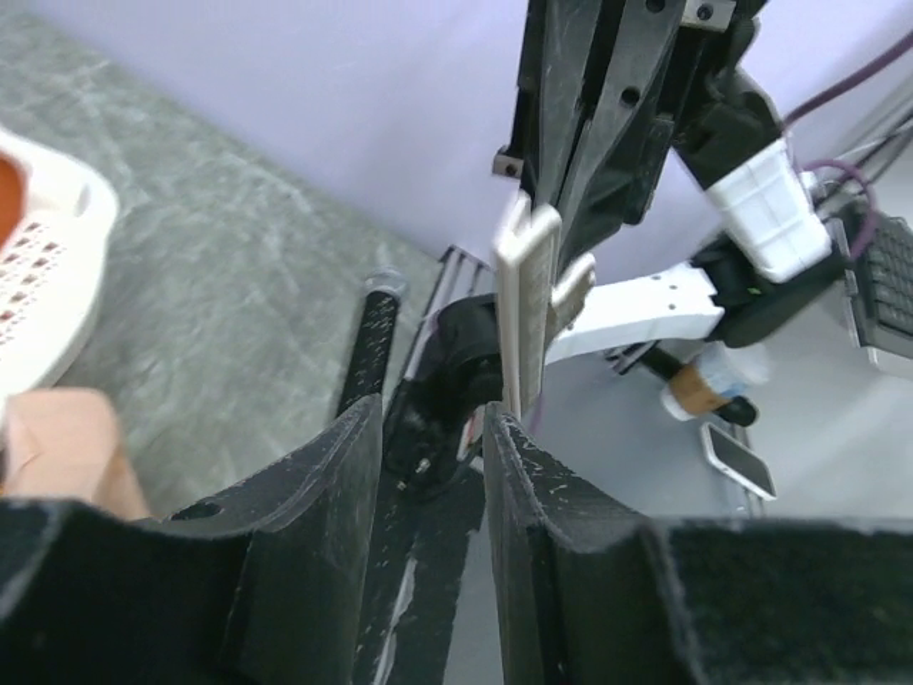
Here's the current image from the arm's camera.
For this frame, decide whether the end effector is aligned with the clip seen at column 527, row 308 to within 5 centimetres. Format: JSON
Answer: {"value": true}
